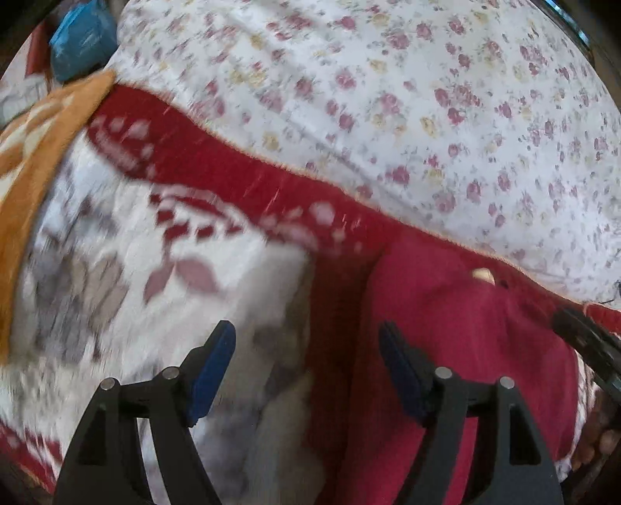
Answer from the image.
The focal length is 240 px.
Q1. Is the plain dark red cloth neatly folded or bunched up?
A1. The plain dark red cloth is bunched up.

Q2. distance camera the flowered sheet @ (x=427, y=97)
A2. About 0.227 metres

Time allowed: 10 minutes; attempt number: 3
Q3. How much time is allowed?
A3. The time allowed is 10 minutes.

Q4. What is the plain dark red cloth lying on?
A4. A plush floral blanket

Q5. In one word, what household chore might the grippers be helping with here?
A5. Laundry

